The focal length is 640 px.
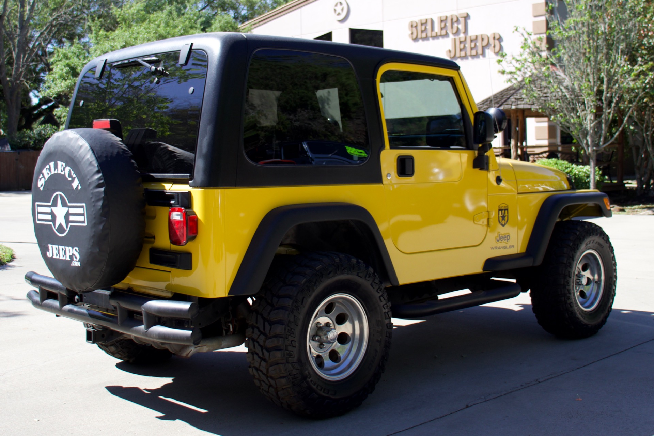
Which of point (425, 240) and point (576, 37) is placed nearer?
point (425, 240)

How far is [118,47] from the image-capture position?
25203 millimetres

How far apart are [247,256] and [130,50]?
1720 mm

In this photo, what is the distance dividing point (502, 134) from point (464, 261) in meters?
18.0

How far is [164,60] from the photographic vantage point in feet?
12.8

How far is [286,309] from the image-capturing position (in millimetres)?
3566

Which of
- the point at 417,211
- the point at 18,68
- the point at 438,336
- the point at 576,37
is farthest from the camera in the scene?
the point at 18,68

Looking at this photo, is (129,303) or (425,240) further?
(425,240)

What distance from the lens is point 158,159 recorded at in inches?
150

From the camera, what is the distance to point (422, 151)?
448cm

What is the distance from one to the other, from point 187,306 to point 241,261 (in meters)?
0.38

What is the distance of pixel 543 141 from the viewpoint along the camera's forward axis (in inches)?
867

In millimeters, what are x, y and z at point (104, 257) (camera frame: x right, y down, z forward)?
(-1200, 214, 3447)

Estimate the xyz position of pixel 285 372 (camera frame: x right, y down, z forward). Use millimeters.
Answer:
(-233, 863, 3568)

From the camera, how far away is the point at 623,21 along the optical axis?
1494cm

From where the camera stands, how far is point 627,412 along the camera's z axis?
3.92 m

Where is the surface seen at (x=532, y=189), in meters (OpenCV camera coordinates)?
(1.71, -0.24, 5.32)

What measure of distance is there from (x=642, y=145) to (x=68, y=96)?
27.8 meters

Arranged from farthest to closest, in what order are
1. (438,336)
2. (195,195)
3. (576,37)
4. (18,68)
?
(18,68) > (576,37) > (438,336) > (195,195)

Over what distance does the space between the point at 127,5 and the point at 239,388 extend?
105 feet

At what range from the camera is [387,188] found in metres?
4.22

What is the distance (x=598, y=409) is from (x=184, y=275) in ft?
8.71
